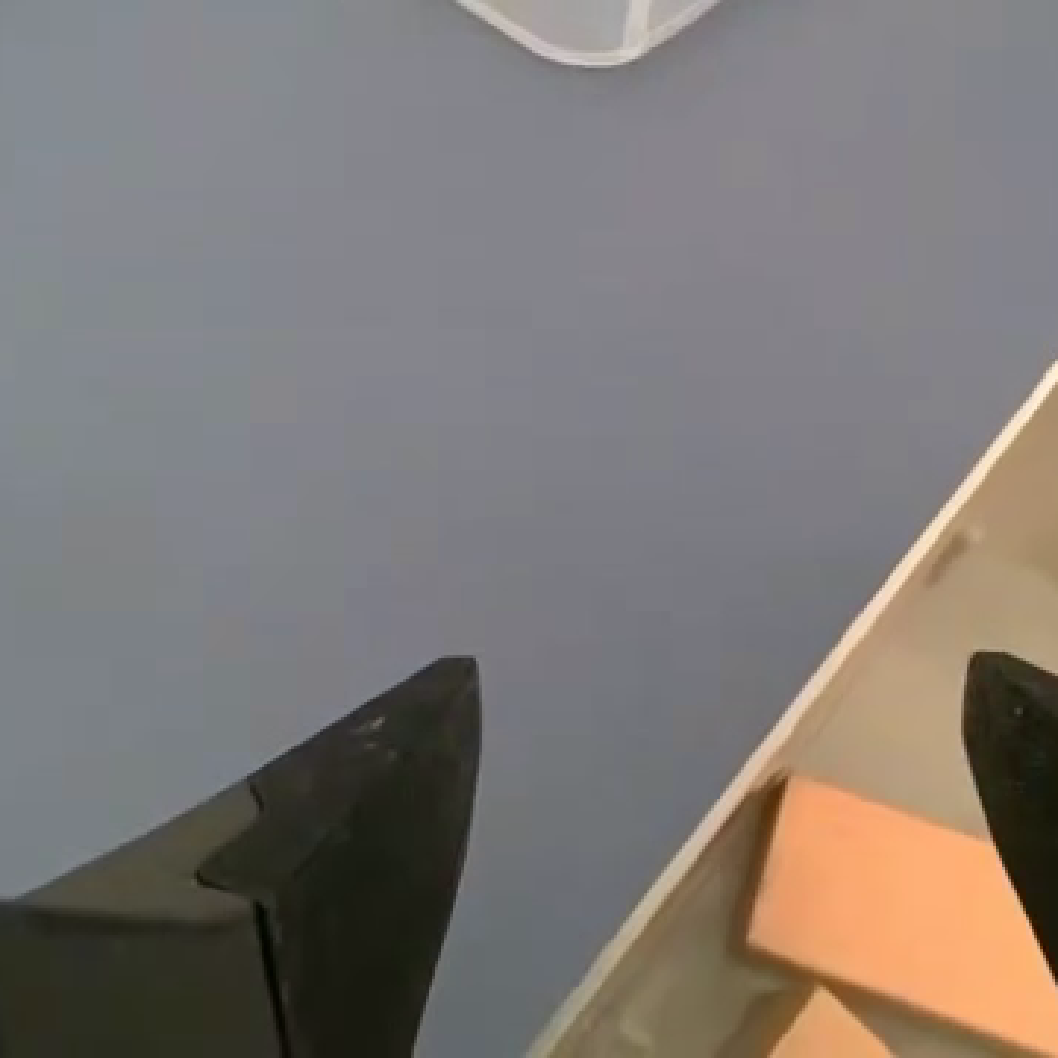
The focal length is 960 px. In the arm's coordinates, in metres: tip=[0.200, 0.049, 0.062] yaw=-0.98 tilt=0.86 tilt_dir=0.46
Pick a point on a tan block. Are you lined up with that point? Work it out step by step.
Tan block: at (883, 909)
Spot straight below the gripper: (635, 825)
Offset right in the image ~ 0.038 m
Offset up in the image ~ -0.016 m
Image right, in the arm's axes = (cos(yaw), sin(yaw)) = (cos(-0.98), sin(-0.98)) = (0.557, -0.830)
Image up, in the arm's axes = (-sin(yaw), cos(yaw)) = (0.830, 0.557)
Move = offset right * image right + offset up * image up = 0.038 * (0.557, -0.830) + (-0.016) * (0.830, 0.557) = (0.008, -0.040) m
Goal = tip + move = (0.200, 0.049) + (0.008, -0.040) = (0.208, 0.009) m
Distance to move = sqrt(0.008**2 + (-0.040)**2) = 0.041 m
Lined up (within 0.02 m)? 0.041 >= 0.02, so no
